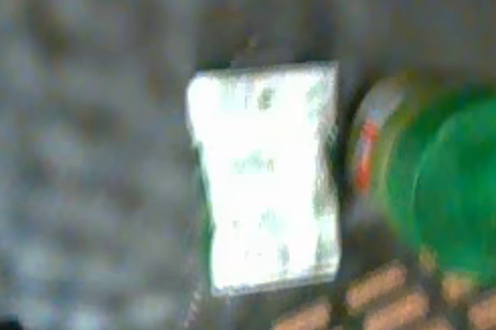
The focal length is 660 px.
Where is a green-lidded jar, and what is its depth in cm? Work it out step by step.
Location: (460, 154)
Endpoints: (435, 258), (491, 89)
Size in the image = √((491 - 435)² + (258 - 89)²) = 178 px
Real size ≈ 6.1 cm
Distance from the camera = focal length · real size / size in the image = 660 · 6.1 / 178 = 22.6 cm
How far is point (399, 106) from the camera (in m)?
0.254
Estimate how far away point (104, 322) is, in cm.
28.3
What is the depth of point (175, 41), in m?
0.270
